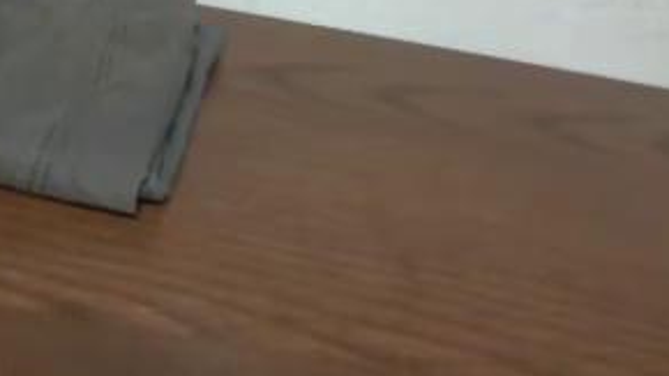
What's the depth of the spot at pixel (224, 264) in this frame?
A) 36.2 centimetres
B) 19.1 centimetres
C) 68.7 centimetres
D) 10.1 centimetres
A
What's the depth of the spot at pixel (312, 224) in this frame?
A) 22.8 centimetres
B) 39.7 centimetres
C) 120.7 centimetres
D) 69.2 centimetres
B
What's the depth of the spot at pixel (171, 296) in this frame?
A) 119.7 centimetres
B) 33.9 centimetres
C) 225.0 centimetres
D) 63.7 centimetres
B
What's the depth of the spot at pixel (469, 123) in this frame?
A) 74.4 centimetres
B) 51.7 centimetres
B
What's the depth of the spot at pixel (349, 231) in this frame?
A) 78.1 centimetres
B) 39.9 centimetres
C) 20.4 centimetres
B
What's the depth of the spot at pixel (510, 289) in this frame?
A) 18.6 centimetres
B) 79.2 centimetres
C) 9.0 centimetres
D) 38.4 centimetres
D
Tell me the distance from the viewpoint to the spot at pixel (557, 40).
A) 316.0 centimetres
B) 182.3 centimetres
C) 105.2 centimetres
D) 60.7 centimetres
D
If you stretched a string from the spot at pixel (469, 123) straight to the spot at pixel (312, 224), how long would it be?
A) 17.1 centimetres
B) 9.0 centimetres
A
